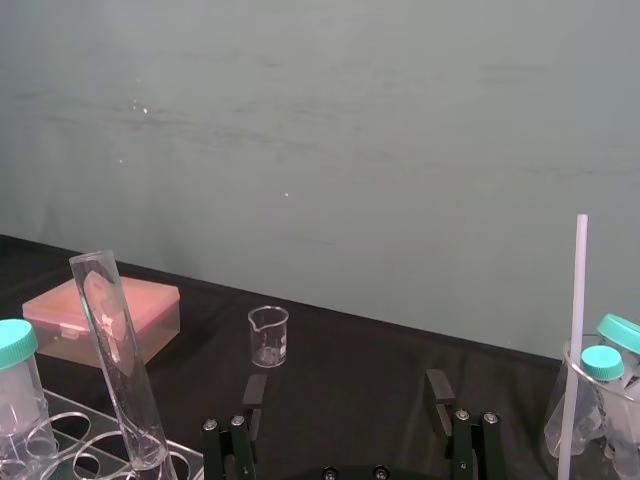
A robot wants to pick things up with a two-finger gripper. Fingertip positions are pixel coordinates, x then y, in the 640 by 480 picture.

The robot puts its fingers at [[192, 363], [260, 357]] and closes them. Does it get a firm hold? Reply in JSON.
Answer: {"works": false, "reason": "finger_hits_object"}

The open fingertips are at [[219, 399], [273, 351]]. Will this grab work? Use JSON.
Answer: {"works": false, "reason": "finger_hits_object"}

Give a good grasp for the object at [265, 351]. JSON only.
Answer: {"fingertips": [[238, 342], [298, 339]]}

